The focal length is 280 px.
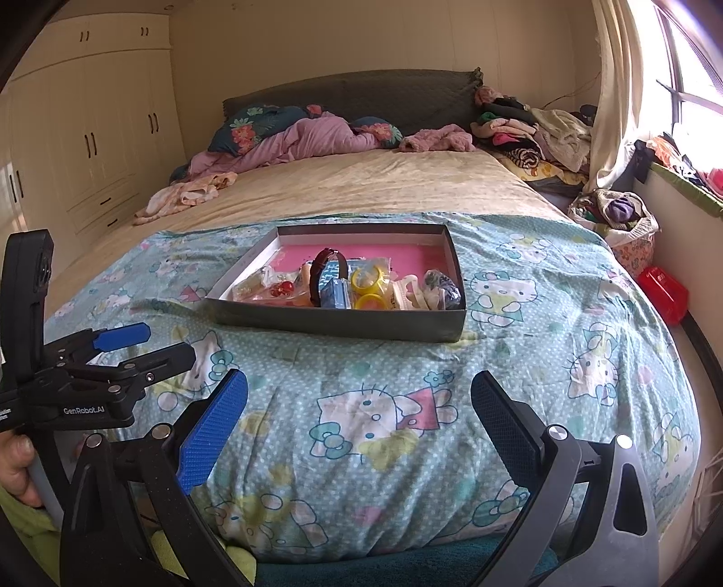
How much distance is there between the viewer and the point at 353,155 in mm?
1363

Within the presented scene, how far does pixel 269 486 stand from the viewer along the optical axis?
0.179 m

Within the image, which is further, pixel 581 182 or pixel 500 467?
pixel 581 182

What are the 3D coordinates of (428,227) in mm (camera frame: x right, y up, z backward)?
(113, 113, -436)

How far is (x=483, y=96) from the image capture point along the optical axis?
4.807 feet

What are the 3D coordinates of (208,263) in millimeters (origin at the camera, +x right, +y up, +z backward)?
(-283, 64, -468)

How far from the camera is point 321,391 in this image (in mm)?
251

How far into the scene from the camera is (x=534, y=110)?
1.335 m

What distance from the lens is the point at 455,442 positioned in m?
0.188

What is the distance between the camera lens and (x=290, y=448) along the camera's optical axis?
203 millimetres

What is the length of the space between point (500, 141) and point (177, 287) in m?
1.742

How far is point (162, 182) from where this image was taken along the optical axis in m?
2.115

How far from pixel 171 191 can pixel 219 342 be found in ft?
3.784

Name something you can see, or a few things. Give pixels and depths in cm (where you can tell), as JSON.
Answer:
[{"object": "shallow grey box", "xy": [343, 324], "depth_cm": 28.4}, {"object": "beige sheet", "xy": [361, 181], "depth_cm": 84.2}, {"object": "quilt", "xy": [565, 343], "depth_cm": 24.3}, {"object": "dark brown watch", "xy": [326, 266], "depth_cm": 31.0}, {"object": "wardrobe", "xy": [90, 135]}, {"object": "small blue box", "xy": [336, 293], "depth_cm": 29.0}]

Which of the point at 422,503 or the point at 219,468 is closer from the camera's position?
the point at 422,503

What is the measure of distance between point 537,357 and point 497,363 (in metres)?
0.046

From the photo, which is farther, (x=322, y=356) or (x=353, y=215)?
(x=353, y=215)

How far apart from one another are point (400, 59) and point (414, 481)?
252.7 cm
